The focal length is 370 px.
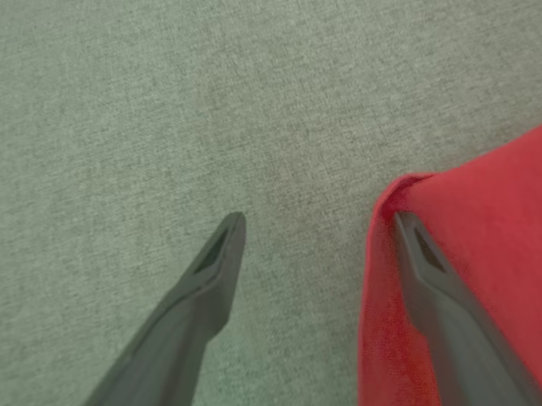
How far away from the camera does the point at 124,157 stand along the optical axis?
0.430 feet

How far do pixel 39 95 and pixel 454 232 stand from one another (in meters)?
0.16

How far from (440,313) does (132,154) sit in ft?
0.36

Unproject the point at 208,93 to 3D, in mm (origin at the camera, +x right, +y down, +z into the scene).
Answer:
(-21, -39, 133)

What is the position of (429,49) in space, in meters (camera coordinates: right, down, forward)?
(0.056, -0.055, 0.123)

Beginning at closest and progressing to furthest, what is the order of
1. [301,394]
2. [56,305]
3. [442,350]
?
[442,350], [301,394], [56,305]

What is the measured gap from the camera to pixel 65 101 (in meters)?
0.14

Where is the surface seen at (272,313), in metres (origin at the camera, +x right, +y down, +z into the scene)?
(0.001, 0.032, 0.106)

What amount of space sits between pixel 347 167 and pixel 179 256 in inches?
2.34

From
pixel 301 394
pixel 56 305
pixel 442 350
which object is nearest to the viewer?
pixel 442 350

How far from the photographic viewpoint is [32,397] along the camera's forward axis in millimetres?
113

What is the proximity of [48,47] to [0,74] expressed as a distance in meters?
0.02

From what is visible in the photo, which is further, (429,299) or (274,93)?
(274,93)

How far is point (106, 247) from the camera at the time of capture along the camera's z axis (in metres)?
0.12

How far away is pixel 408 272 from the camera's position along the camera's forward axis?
8.4 centimetres

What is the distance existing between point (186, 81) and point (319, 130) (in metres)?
0.05

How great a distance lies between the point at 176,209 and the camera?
0.12m

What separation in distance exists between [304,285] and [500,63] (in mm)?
101

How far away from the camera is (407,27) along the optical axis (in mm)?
127

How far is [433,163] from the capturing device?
111 millimetres

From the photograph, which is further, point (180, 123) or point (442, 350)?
point (180, 123)

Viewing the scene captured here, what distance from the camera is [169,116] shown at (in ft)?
0.44

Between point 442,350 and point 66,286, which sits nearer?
point 442,350
